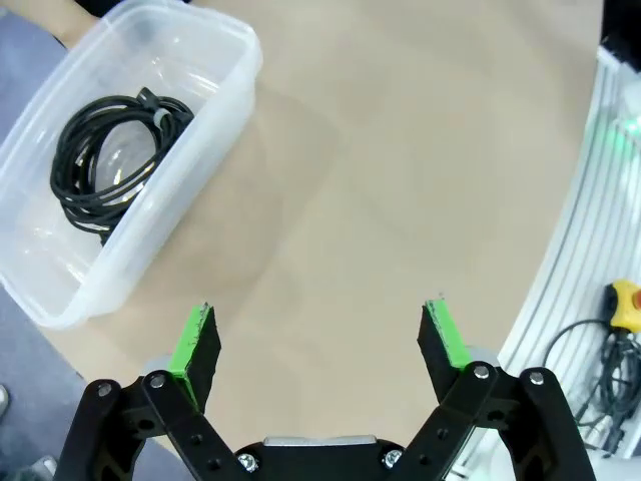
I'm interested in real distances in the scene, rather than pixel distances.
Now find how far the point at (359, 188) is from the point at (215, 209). 15.6 cm
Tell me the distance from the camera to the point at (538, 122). 40.7 cm
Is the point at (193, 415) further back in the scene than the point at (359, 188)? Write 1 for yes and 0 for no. 0
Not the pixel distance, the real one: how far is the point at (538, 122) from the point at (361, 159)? 25.9 cm
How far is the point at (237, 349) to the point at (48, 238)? 27.3 cm
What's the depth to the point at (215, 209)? 37.9 cm
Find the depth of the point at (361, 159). 39.1 cm
